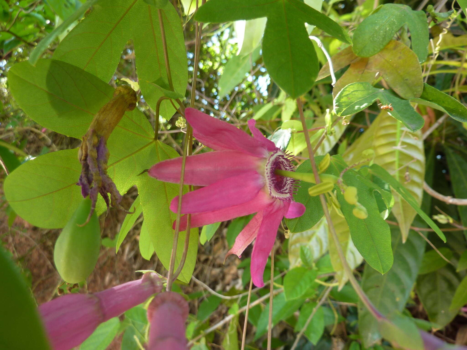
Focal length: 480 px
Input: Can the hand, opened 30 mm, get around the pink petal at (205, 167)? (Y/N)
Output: Y
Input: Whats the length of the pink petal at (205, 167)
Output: 50 mm
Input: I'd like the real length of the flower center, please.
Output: 25 mm
